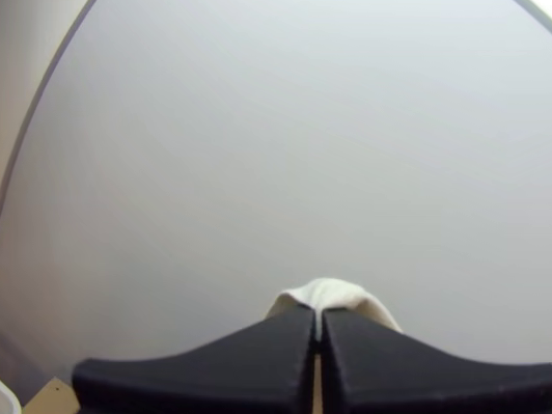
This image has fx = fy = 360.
**Judge whether the surface at (172, 214) lies more than 1000 mm away from the camera. True or false?**
false

**Let me check the distance from the surface at (177, 165) to the surface at (31, 235). [mm]**
417

**Is the gap between the camera and the surface at (144, 95) smaller than 1400 mm? True or false?**
true

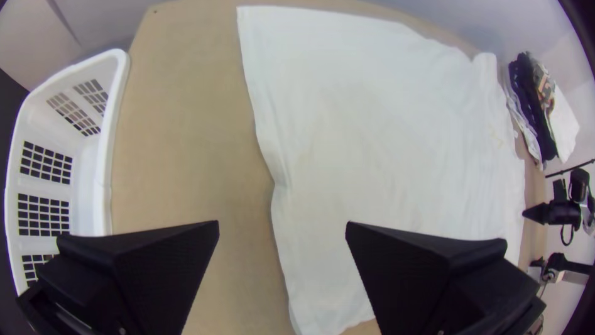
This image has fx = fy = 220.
**Judge whether the surface at (129, 93) lies more than 600 mm away from the camera. True or false?**
false

**Let me check the distance from the surface at (129, 93) to the surface at (156, 208). [mm]**
171

**Is the gap between the camera and the surface at (240, 282) smaller than 160 mm? True or false?**
false

